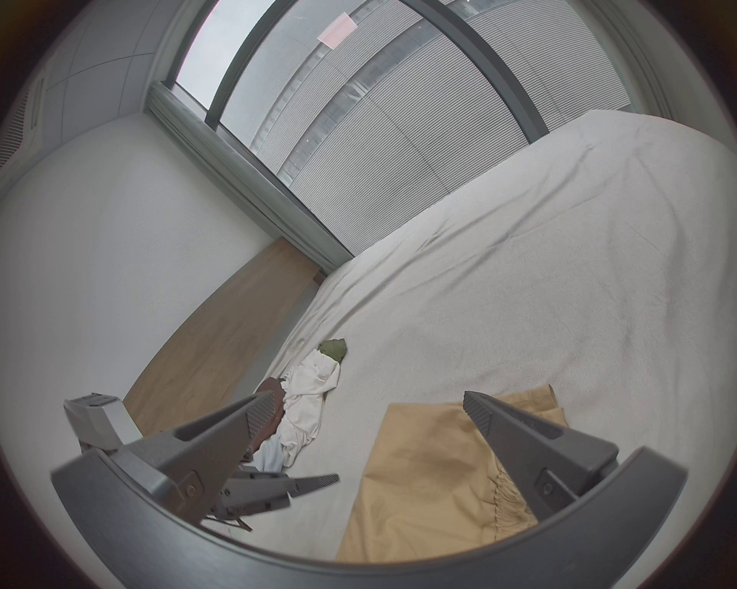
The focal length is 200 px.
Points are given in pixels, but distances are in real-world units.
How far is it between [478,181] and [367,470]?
101.0cm

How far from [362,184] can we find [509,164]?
79.8 cm

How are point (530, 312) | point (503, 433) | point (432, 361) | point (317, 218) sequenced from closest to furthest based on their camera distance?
point (503, 433) < point (530, 312) < point (432, 361) < point (317, 218)

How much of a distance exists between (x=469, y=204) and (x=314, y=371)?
72.7cm

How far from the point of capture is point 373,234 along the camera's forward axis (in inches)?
51.05

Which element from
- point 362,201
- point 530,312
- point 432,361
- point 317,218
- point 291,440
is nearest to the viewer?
point 530,312

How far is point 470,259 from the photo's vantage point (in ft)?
1.350

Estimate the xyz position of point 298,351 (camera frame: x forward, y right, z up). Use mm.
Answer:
(788, -289, -232)

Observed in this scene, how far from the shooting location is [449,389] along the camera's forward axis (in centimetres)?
25.1

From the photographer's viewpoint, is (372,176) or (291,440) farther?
(372,176)

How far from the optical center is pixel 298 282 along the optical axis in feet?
4.282

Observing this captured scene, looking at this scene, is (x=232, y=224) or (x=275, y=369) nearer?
(x=275, y=369)

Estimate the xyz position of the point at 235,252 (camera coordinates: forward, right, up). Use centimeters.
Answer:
(113.9, -85.7, 28.1)

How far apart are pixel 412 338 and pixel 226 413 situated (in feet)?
1.170

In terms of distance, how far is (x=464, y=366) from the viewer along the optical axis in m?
0.259

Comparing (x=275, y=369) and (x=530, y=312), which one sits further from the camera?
(x=275, y=369)

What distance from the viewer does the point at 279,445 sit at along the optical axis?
1.240ft

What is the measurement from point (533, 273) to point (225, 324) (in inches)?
47.02

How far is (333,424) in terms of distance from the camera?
36.1 centimetres

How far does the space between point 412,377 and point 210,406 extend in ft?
3.085

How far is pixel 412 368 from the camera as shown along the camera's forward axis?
33.0 centimetres

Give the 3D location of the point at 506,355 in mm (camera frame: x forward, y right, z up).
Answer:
(221, 181, -78)

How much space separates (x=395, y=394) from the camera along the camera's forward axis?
31.5 centimetres
